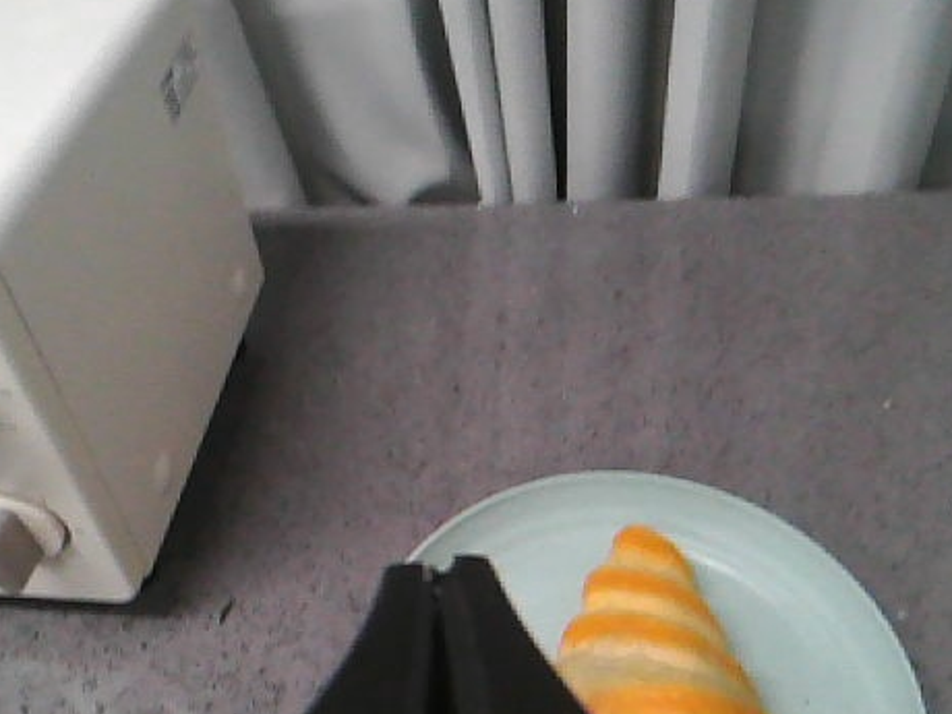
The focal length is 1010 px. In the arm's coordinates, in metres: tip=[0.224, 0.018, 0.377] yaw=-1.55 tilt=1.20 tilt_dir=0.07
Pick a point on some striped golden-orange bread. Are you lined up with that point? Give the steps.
Striped golden-orange bread: at (665, 673)
Where the gripper would land, going straight down: below the image
Error right in the image ≈ 0.046 m
Error up in the image ≈ 0.117 m
Image right, in the arm's axes = (cos(yaw), sin(yaw)) = (cos(-1.55), sin(-1.55)) = (0.021, -1.000)
Image up, in the arm's axes = (-sin(yaw), cos(yaw)) = (1.000, 0.021)
Move = error right · image right + error up · image up = 0.046 · (0.021, -1.000) + 0.117 · (1.000, 0.021) = (0.118, -0.044) m
Target = tip + move = (0.224, 0.018) + (0.118, -0.044) = (0.342, -0.026) m
Distance to move = √(0.118² + (-0.044)²) = 0.126 m
Lined up (within 0.02 m)? 0.126 ≥ 0.02, so no
